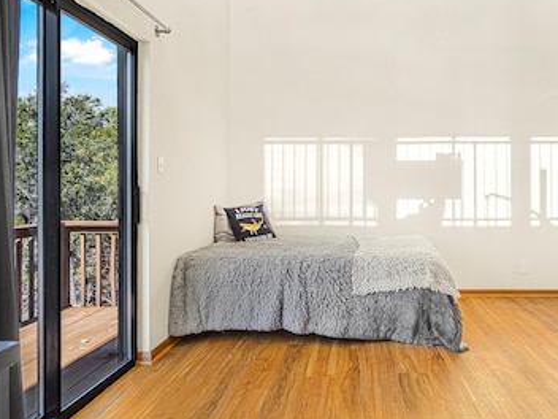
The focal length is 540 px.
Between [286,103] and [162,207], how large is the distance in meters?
2.18

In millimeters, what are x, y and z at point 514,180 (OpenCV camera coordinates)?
(2405, -298, 5174)

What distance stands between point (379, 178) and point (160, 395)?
3163 millimetres

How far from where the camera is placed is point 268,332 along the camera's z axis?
4.25 m

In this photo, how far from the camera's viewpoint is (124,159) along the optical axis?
11.5 ft

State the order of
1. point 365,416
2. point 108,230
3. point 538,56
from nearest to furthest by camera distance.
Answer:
point 365,416 < point 108,230 < point 538,56

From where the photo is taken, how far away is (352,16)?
17.7 ft

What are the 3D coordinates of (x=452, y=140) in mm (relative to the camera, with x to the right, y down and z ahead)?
(1784, -709, 5275)

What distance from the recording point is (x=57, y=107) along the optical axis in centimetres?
276

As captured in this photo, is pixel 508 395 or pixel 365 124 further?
pixel 365 124

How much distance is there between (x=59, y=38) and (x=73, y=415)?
1842mm

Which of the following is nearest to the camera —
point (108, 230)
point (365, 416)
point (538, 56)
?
point (365, 416)

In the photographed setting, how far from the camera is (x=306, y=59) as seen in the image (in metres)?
5.49

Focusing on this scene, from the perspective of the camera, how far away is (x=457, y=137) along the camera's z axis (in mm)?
5263

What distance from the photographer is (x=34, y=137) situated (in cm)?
267

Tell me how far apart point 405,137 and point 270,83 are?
1.50 metres

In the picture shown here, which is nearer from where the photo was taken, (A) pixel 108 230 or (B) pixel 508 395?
(B) pixel 508 395

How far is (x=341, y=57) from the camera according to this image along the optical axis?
5.43 metres

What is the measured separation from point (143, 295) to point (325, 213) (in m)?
2.38

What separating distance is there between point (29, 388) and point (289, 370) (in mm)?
1394

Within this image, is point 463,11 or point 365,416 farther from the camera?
point 463,11

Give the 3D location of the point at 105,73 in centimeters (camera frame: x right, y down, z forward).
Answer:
(-99, -79, 328)

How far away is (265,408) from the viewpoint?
9.22ft
